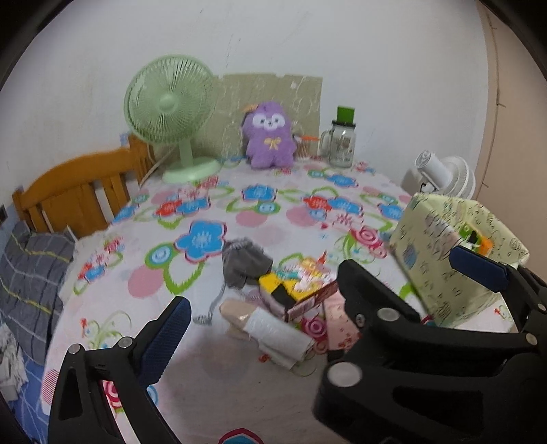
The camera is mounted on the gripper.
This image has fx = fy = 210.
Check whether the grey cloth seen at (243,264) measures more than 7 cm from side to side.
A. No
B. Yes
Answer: A.
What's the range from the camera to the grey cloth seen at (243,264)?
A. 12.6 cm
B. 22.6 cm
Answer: B.
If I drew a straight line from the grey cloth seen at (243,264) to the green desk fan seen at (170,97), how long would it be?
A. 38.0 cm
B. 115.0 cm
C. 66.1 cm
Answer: A.
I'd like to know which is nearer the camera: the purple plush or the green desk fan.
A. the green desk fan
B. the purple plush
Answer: A.
